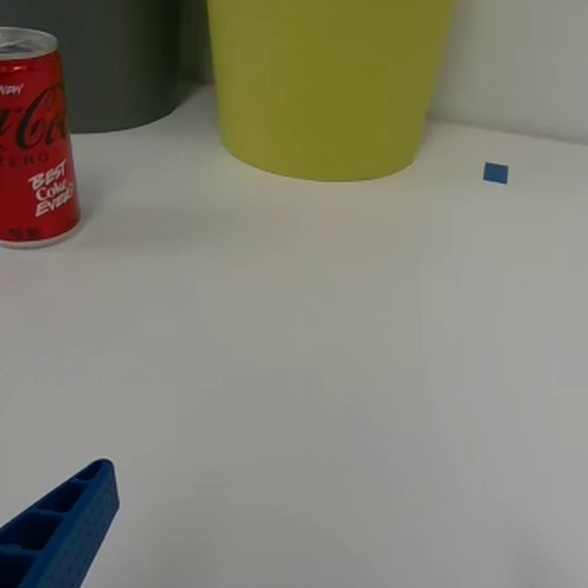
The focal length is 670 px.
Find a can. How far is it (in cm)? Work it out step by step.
Location: (17, 138)
Edge pixels: (1, 27), (28, 245)
Size in the image = √((28 − 1)² + (245 − 27)²) = 220 px
Real size ≈ 11.2 cm
Distance = focal length × real size ÷ size in the image = 670 × 11.2 ÷ 220 = 34.1 cm
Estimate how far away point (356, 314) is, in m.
0.339
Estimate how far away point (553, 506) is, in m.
0.247
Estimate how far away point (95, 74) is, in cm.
47.7
